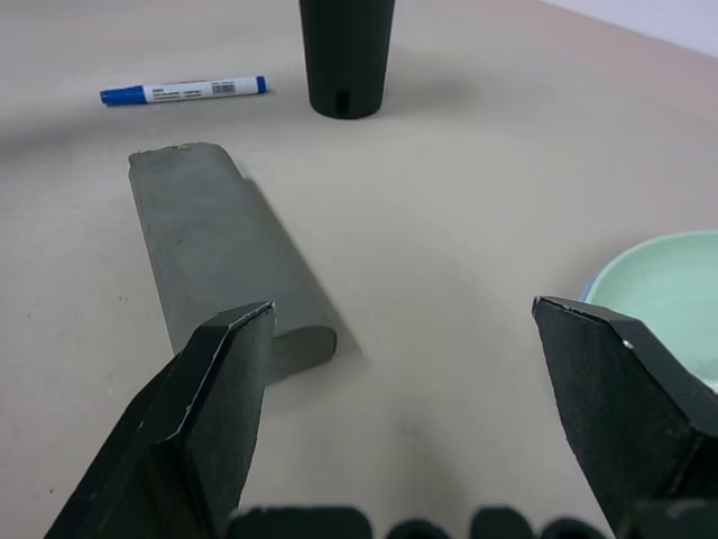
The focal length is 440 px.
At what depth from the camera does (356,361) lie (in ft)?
0.61

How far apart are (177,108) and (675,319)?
352mm

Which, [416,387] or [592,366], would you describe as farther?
[416,387]

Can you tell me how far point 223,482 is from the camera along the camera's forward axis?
7.1 cm

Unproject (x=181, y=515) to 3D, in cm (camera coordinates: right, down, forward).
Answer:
(-2.4, 3.5, 6.2)

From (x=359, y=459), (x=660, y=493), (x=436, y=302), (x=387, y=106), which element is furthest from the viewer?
(x=387, y=106)

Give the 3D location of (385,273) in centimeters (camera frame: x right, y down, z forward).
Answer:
(1.6, 0.2, 22.2)

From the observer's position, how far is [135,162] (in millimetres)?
238

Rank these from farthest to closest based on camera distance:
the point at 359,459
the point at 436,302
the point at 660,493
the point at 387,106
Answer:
1. the point at 387,106
2. the point at 436,302
3. the point at 359,459
4. the point at 660,493

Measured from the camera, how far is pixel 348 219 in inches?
9.91

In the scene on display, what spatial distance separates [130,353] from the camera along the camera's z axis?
18.7cm

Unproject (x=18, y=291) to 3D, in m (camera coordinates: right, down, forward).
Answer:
(-0.158, 0.010, 0.206)

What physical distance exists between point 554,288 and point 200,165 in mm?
193

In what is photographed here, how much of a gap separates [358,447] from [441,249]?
0.12 m

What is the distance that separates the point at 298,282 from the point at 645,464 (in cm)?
13.1

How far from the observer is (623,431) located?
2.74 inches

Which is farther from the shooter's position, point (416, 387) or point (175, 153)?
point (175, 153)

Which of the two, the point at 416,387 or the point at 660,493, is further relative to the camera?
the point at 416,387

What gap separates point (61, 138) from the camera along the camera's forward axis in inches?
12.03

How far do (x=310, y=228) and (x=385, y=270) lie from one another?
51 millimetres

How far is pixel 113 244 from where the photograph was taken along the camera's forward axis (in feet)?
0.77

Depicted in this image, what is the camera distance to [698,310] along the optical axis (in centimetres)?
20.0
